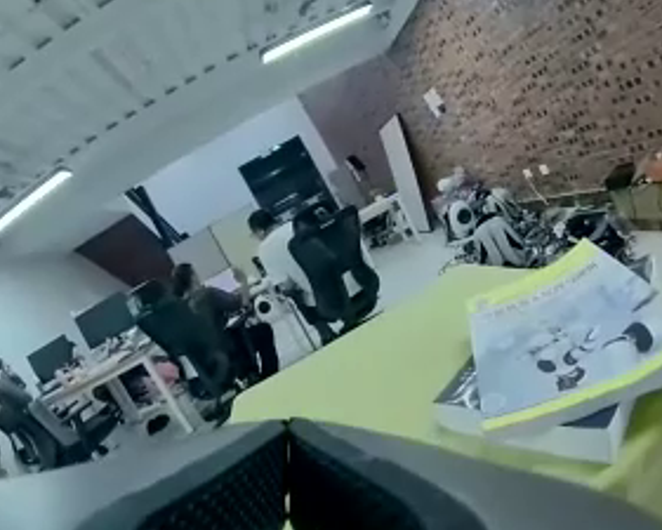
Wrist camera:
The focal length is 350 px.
Prompt: Is the camera more than 19ft away from the spot at pixel (78, 199)? True or false?
Response: False.

Prompt: Distance, the spot at pixel (133, 354) to the spot at pixel (495, 43)?
Response: Somewhere around 13.1ft.

Prompt: Who is nearer to the camera, the spot at pixel (109, 396) or the spot at pixel (333, 399)?
Response: The spot at pixel (333, 399), I think.

